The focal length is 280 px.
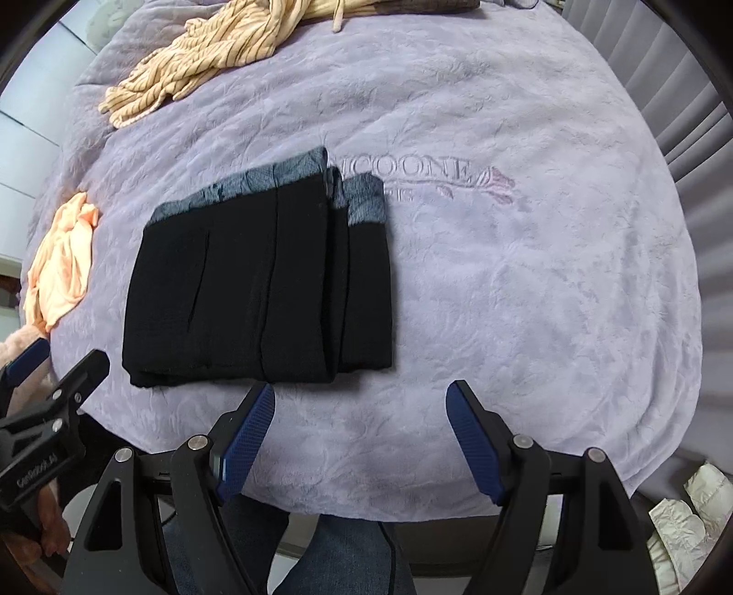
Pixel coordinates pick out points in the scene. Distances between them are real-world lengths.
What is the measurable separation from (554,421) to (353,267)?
0.700 feet

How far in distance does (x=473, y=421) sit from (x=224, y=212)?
26.8 centimetres

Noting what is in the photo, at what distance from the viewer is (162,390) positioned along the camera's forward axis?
0.808 feet

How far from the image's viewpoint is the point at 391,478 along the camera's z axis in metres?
0.192

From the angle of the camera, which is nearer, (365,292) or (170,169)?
(365,292)

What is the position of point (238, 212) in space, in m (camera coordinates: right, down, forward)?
(-0.116, -0.093, 0.237)

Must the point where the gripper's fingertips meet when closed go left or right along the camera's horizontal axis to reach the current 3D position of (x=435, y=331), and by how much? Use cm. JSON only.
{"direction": "right", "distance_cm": 5.6}

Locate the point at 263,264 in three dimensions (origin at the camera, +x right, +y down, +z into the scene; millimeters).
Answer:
(-78, -37, 214)

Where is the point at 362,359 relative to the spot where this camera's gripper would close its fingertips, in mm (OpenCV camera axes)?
(0, -3, 62)

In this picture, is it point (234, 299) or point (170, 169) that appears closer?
point (234, 299)

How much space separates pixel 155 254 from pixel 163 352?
0.114m

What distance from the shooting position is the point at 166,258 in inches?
9.82

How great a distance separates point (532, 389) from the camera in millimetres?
193

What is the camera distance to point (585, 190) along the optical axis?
0.214m

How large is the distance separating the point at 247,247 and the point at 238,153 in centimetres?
14.8

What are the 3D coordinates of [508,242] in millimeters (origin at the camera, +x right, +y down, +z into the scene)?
(130, -61, 221)

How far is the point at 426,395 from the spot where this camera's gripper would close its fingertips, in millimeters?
89

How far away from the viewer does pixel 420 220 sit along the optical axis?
0.774 ft

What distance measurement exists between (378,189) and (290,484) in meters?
0.262

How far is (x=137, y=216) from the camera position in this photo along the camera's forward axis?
0.990 ft

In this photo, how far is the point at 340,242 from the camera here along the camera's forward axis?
21.5 centimetres

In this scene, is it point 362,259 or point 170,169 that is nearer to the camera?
point 362,259

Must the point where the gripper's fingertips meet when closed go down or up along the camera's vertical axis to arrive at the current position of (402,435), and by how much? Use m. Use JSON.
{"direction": "down", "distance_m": 0.057}

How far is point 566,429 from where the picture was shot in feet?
0.598

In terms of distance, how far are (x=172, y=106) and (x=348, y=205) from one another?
42.5 centimetres
